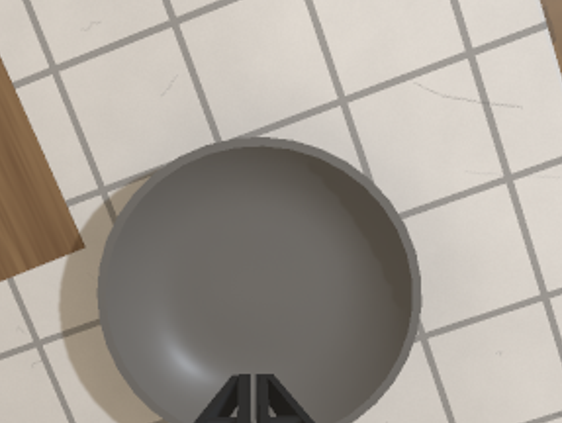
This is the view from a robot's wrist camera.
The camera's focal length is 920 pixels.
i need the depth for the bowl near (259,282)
~33 cm.
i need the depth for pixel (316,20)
~31 cm.
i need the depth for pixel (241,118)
~32 cm.
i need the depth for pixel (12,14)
~31 cm.
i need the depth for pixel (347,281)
~33 cm.
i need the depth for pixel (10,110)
~32 cm.
